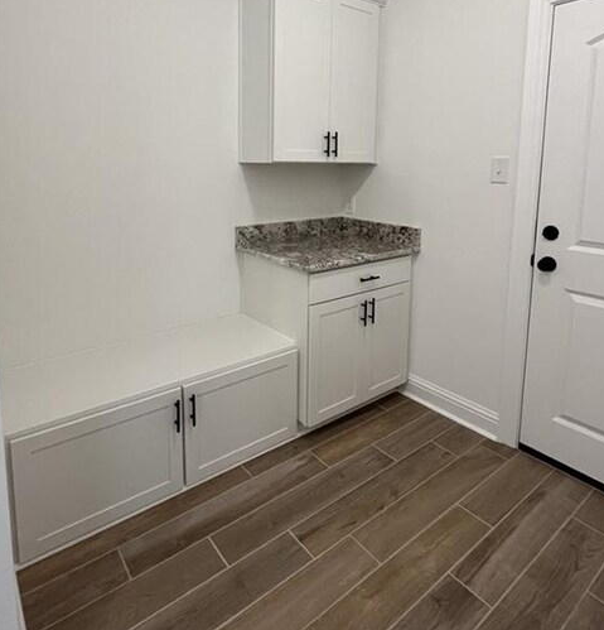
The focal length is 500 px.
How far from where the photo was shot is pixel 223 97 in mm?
2494

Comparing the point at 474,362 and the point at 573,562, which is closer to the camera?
the point at 573,562

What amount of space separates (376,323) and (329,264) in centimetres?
51

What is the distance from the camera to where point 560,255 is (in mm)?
2188

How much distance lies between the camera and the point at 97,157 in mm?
2151

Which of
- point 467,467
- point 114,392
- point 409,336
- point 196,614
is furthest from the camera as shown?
point 409,336

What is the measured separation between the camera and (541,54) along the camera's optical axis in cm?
209

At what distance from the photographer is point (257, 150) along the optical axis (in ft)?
8.15

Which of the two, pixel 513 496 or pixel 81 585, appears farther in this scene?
pixel 513 496

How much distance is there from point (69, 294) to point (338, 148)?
154cm

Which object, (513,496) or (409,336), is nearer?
(513,496)

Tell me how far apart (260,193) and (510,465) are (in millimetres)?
1836

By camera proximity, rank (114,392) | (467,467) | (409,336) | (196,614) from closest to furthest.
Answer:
(196,614) → (114,392) → (467,467) → (409,336)

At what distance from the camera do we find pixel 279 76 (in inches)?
91.5

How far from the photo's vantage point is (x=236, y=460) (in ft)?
7.49

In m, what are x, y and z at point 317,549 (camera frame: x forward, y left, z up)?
(1.84, -0.05, -0.83)

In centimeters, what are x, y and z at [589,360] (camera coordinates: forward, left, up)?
(218, -120, -18)

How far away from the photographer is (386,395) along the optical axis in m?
2.97

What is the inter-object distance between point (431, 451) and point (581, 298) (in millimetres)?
948

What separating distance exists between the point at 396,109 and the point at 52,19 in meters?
1.73

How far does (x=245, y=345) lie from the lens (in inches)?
93.8

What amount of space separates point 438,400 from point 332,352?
2.42 ft

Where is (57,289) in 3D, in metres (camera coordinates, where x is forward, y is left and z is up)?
(2.17, 1.08, 0.11)
